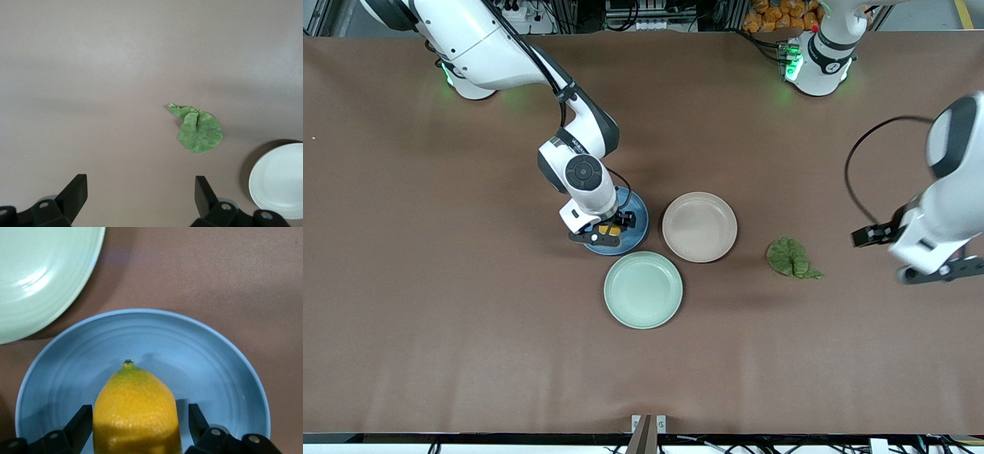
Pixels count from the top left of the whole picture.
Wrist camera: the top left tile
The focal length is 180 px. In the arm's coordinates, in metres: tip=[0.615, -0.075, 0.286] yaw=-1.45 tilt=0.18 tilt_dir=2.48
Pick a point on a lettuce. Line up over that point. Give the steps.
Lettuce: at (198, 130)
Spot straight below the gripper: (164, 115)
Gap right in the image ≈ 0.083 m
Gap up in the image ≈ -0.035 m
Image right, in the arm's axes = (cos(yaw), sin(yaw)) = (cos(-1.45), sin(-1.45)) = (0.121, -0.993)
Image up, in the arm's axes = (-sin(yaw), cos(yaw)) = (0.993, 0.121)
Move = gap right × image right + gap up × image up = 0.083 × (0.121, -0.993) + (-0.035) × (0.993, 0.121) = (-0.025, -0.087) m
Target = tip + move = (0.615, -0.075) + (-0.025, -0.087) = (0.590, -0.162) m
Length of the move = √((-0.025)² + (-0.087)²) = 0.091 m
Lined up before moving (within 0.02 m)? 0.091 ≥ 0.02, so no
